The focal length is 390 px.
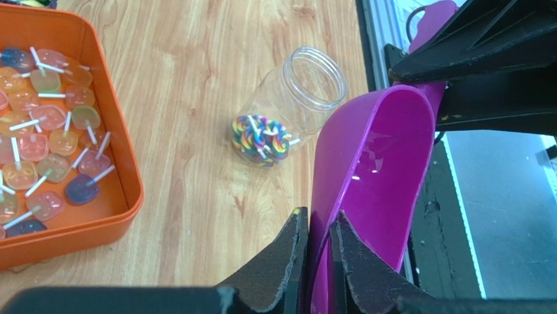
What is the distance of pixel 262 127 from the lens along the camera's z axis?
397 millimetres

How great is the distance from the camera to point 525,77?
0.623 feet

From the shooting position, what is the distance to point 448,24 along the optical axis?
191 mm

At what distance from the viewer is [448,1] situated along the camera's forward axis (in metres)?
0.204

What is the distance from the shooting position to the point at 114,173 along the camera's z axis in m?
0.348

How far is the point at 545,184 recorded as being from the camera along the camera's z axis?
76.6 cm

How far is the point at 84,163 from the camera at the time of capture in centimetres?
33.8

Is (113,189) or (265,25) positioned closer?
(113,189)

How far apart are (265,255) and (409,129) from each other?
0.390ft

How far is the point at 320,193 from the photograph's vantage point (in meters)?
0.145

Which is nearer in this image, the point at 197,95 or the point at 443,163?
the point at 197,95

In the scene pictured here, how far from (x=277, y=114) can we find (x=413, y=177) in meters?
0.210

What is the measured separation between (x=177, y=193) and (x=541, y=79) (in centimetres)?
30.4

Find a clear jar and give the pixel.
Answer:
(288, 101)

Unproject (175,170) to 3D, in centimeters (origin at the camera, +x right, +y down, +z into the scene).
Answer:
(-9.7, 1.3, 38.2)

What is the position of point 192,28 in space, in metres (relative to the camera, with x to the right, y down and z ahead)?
(-0.101, -0.152, 0.479)

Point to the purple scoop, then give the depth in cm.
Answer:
(373, 160), 19.5 cm

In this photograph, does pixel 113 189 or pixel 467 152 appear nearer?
pixel 113 189

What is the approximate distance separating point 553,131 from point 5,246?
1.037ft
